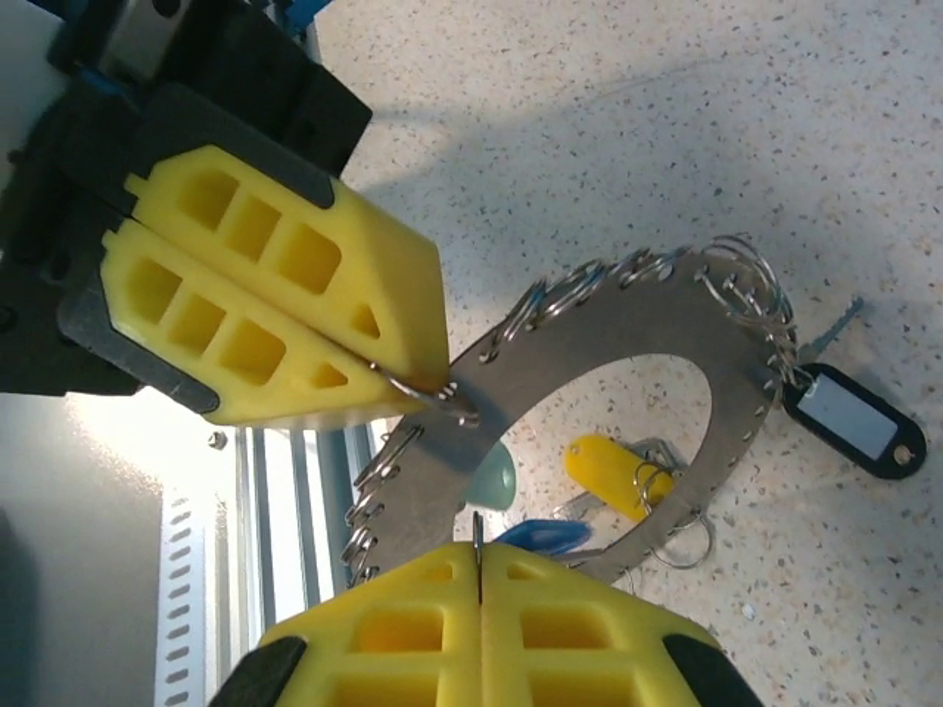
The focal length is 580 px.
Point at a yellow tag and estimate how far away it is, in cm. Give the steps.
Pixel: (600, 464)
Edges: (570, 444), (657, 502)
Apparent size = √((657 - 570)² + (502 - 444)²) = 105 px
Actual size ≈ 4.1 cm
Distance = focal length · actual size / apparent size = 580 · 4.1 / 105 = 22.6 cm
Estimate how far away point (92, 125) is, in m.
0.106
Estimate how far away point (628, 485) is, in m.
0.219
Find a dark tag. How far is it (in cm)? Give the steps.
Pixel: (836, 408)
Edges: (836, 450), (875, 395)
Apparent size = √((875 - 836)² + (450 - 395)²) = 67 px
Actual size ≈ 2.2 cm
Distance = focal length · actual size / apparent size = 580 · 2.2 / 67 = 19.0 cm
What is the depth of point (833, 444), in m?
0.190
